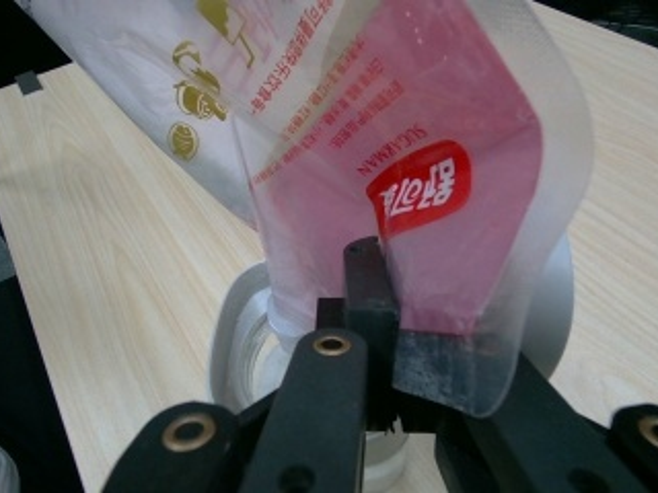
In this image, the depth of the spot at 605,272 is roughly 0.28 metres.
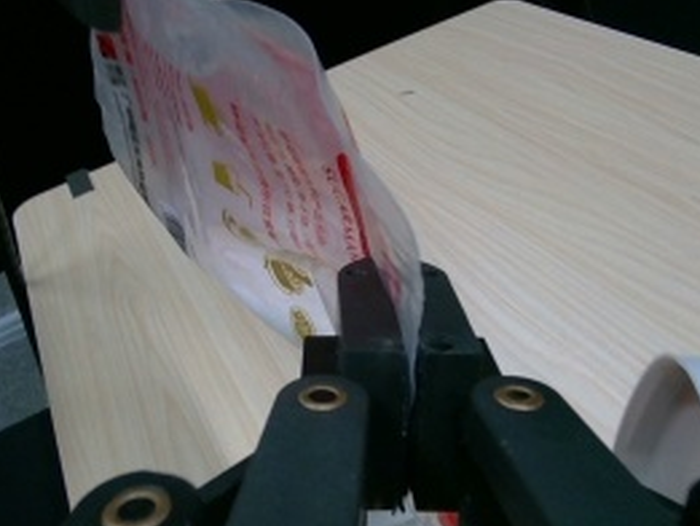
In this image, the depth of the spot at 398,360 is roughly 0.08 metres.
